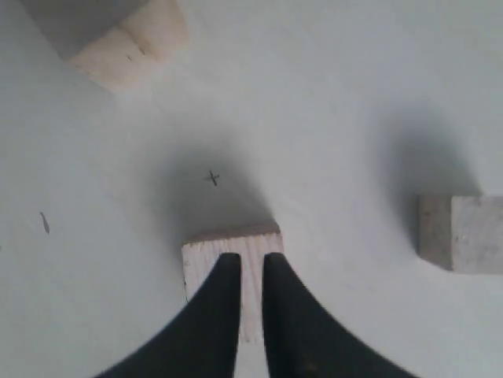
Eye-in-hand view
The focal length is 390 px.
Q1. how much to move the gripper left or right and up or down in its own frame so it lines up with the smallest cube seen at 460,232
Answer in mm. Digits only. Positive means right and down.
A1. (104, 21)

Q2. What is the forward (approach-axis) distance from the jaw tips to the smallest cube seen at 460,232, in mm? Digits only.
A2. 66

